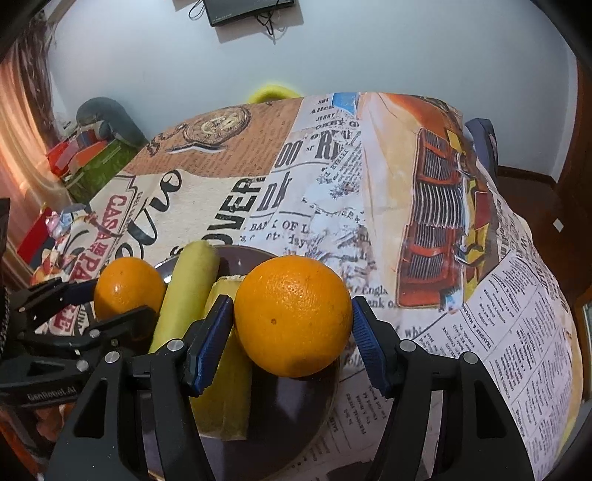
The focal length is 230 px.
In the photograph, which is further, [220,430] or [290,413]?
[290,413]

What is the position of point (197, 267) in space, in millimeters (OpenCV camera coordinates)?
(-67, 16, 158)

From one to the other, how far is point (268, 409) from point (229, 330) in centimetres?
5.8

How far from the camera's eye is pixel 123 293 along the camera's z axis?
0.402ft

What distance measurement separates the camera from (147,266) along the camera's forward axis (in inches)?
5.78

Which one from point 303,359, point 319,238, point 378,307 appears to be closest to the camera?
point 303,359

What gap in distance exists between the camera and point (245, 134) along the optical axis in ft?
1.148

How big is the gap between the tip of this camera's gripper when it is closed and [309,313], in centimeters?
3.6

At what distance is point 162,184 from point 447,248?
361 mm

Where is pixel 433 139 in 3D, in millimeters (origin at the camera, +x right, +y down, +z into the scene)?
(188, -138, 231)

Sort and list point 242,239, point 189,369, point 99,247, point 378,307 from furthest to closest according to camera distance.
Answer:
point 99,247
point 242,239
point 378,307
point 189,369

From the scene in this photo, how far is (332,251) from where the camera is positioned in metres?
0.181

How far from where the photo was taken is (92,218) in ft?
0.914

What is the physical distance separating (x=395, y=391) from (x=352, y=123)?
31.5 centimetres

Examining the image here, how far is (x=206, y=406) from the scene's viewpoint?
0.294 ft

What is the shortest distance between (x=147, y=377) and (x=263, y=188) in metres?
0.235

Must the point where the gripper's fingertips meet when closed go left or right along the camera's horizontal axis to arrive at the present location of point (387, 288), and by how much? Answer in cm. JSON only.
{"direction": "right", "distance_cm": 7.0}

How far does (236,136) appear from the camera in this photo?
0.351m

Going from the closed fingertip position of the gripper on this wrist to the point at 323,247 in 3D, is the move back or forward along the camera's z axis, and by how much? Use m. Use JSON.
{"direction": "forward", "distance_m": 0.058}

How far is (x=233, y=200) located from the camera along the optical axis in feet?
0.863

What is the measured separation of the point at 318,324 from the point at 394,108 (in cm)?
33.2

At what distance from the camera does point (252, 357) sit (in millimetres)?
104

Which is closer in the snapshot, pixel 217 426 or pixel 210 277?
pixel 217 426

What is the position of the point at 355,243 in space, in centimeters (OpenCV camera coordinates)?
(5.4, -0.2, 18.0)

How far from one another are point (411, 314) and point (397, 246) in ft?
0.189

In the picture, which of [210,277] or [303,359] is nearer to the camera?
[303,359]

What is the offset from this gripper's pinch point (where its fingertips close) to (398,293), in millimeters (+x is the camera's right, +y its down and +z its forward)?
(76, -3, 17)
